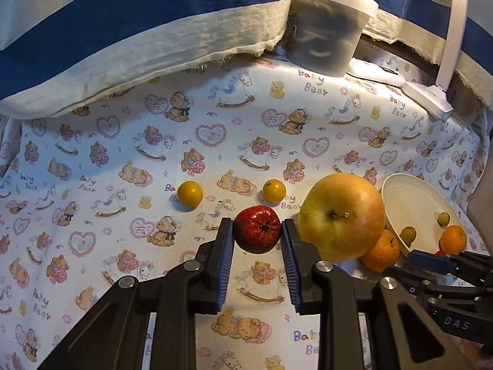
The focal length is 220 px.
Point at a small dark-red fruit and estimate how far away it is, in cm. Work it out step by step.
Pixel: (256, 228)
Edges: (256, 205), (256, 254)
Apparent size = 254 - 205 = 49 px
Actual size: about 2.6 cm
Distance = focal length * actual size / apparent size = 220 * 2.6 / 49 = 11.7 cm
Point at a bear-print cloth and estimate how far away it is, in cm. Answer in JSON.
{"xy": [113, 179], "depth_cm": 24.0}
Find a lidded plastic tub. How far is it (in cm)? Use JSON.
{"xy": [327, 26], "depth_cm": 18.9}
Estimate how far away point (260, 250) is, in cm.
11.1
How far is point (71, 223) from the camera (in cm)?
17.8
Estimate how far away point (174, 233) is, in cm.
20.6
